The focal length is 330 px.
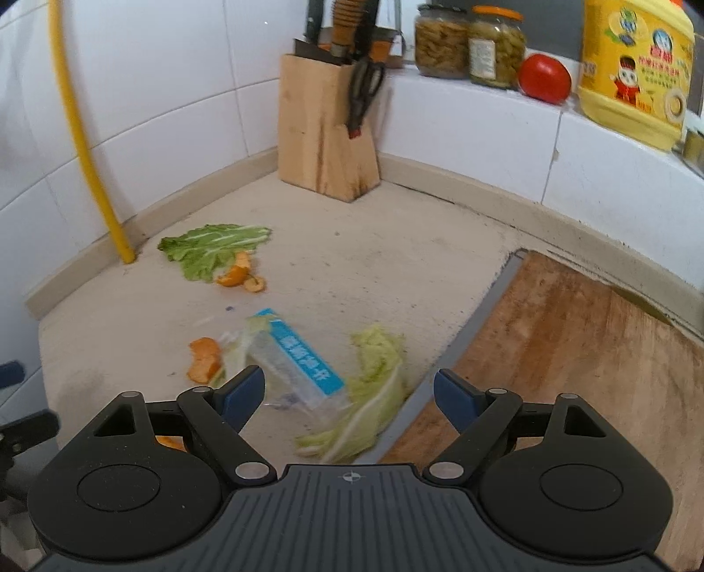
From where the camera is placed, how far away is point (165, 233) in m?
0.418

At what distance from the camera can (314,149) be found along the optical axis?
409 millimetres

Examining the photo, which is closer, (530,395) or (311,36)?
(530,395)

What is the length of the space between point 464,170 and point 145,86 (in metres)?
0.452

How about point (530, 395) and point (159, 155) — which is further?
point (159, 155)

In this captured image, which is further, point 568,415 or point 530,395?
point 530,395

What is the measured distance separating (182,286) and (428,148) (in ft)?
1.188

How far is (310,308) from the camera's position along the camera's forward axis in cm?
29.9

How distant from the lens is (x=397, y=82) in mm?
374

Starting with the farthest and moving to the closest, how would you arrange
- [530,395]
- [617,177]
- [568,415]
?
[617,177] > [530,395] > [568,415]

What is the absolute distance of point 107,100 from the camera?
0.272 metres

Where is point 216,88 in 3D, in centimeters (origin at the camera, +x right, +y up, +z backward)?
(-20.8, 31.9, -38.6)

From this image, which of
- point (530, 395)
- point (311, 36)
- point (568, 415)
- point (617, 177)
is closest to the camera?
point (568, 415)

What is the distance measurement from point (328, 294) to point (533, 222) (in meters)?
0.264

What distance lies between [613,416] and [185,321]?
1.258 feet

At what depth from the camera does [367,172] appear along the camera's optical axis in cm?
43.6

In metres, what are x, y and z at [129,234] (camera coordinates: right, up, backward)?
(-0.324, 0.095, -0.384)

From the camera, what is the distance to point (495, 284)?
0.982 feet

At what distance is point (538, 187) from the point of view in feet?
1.099

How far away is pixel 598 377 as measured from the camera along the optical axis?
7.77 inches

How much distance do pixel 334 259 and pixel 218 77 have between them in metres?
0.345

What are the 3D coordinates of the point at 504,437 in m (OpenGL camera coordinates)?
(0.038, -0.035, -0.072)

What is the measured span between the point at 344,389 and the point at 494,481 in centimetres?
19.0
